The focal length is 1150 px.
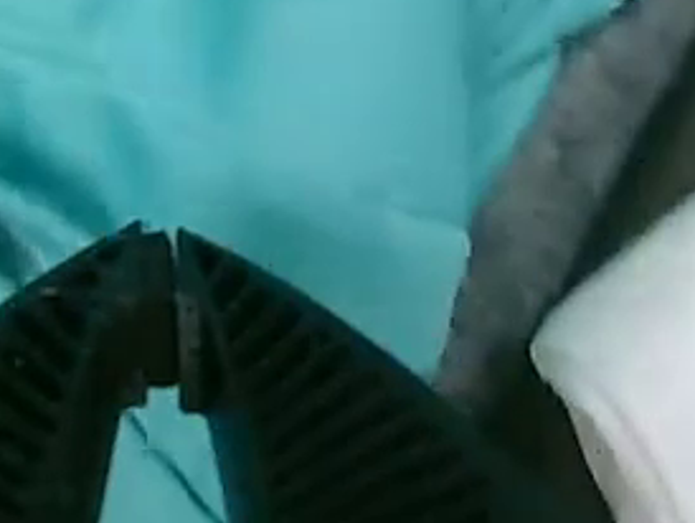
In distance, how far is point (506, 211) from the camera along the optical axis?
0.204m

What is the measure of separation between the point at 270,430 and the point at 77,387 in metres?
0.018

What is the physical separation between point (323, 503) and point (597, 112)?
12.8 centimetres

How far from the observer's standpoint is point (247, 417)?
10.4 cm

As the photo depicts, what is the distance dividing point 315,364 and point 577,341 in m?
0.078

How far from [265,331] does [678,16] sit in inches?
4.93

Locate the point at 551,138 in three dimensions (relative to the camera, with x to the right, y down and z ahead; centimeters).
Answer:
(3.6, -2.2, 20.4)

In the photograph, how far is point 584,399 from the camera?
0.175 m

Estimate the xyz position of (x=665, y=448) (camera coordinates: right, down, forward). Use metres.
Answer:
(0.045, 0.026, 0.176)

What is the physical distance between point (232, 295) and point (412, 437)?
1.08 inches

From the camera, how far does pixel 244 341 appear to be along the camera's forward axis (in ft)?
0.366

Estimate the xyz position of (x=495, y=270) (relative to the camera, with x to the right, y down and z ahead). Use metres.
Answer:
(0.026, 0.001, 0.207)

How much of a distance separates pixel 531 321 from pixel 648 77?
4.8 centimetres

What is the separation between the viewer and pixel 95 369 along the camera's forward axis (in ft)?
0.356

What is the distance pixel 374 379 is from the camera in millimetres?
108

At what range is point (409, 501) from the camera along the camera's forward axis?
0.095m

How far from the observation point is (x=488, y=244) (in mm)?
205

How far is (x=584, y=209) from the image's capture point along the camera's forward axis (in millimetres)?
210
